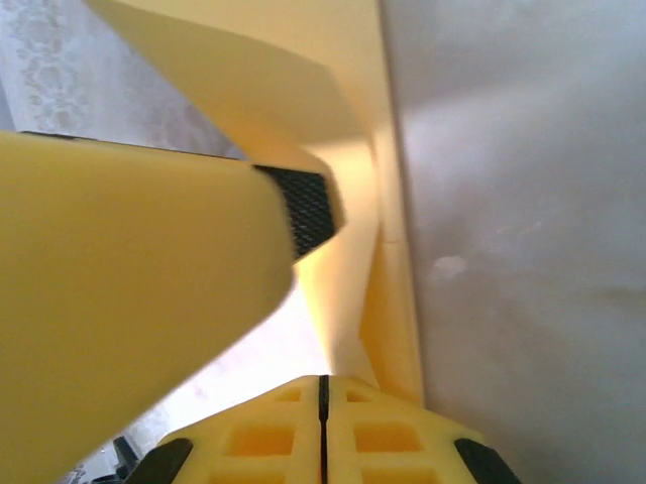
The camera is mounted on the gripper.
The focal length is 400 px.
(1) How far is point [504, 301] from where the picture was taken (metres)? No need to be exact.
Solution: Depth: 0.06 m.
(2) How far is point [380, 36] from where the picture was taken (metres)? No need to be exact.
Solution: Depth: 0.07 m.
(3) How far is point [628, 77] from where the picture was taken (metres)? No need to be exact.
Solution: Depth: 0.05 m.
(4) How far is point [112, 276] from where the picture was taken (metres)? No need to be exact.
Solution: Depth: 0.03 m.
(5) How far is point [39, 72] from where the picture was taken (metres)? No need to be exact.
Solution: Depth: 0.29 m.
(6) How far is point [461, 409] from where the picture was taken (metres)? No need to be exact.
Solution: Depth: 0.08 m.
